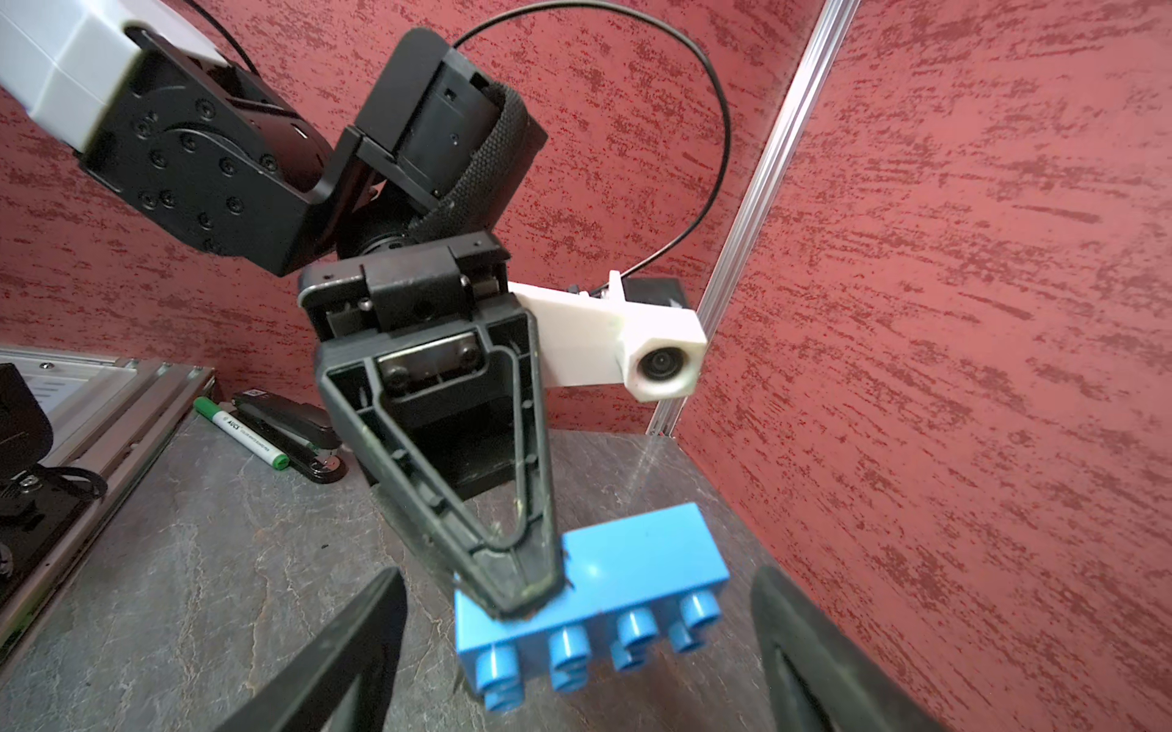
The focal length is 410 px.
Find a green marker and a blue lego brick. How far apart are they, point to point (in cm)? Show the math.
Green marker: pixel (262, 448), depth ≈ 43.3 cm
Blue lego brick: pixel (644, 565), depth ≈ 9.8 cm
Difference across the image ≈ 35.1 cm
Depth difference = 43.3 − 9.8 = 33.5 cm
Straight-line distance = √(difference across the image² + depth difference²) = √(35.1² + 33.5²) = 48.5 cm
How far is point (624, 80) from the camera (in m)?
0.555
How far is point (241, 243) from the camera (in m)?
0.167
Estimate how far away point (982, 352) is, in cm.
41.4
